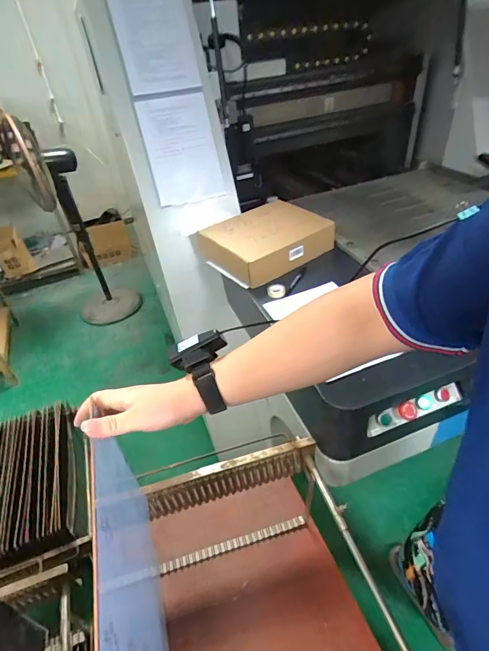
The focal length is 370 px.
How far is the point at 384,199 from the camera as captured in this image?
1351mm

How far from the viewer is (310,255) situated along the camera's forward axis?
1.086 m

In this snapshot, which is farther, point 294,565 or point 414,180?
point 414,180

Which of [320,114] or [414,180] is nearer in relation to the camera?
[414,180]

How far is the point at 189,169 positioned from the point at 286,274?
504mm

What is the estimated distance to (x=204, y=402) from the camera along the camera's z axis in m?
0.424

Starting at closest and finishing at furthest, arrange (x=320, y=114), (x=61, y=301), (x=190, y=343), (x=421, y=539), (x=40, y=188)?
(x=190, y=343)
(x=421, y=539)
(x=320, y=114)
(x=40, y=188)
(x=61, y=301)

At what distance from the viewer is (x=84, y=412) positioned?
1.430 ft

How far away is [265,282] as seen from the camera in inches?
40.41

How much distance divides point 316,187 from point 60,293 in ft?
6.230

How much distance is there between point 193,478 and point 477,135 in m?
1.597

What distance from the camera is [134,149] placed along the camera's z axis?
1363 millimetres

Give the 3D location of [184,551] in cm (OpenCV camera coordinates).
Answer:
(-12.9, 48.4, 79.6)

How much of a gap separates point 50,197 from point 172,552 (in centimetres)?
190.8

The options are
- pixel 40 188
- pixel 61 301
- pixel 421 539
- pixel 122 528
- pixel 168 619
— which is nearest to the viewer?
pixel 421 539

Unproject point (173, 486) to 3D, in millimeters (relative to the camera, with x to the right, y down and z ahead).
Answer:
(-129, 295, 679)

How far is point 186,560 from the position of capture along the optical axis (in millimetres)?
779

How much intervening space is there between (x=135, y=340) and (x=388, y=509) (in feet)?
5.335

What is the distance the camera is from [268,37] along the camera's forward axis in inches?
52.29

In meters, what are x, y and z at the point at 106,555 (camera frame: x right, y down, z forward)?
(-0.284, 0.474, 0.764)

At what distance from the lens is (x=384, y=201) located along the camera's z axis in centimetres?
133.8

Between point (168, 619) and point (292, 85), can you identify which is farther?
point (292, 85)

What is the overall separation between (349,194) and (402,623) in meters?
1.380
